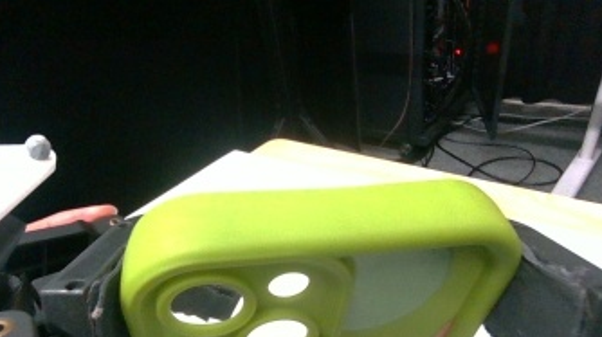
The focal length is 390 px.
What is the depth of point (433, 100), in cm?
169.8
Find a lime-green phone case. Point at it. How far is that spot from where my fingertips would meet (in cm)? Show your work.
Where the fingertips would meet: pixel (306, 236), depth ≈ 11.2 cm
Lime-green phone case: pixel (361, 273), depth ≈ 7.2 cm
Ahead = object depth - fingertip depth = 7.2 - 11.2 = -4.0 cm
Right of the fingertips ≈ 0.7 cm
Down from the fingertips ≈ 0.4 cm
Distance = sqrt(ahead^2 + right^2 + down^2) = sqrt((-4.0)^2 + 0.7^2 + 0.4^2) = 4.1 cm
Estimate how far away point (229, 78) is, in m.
1.447
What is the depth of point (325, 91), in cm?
159.4
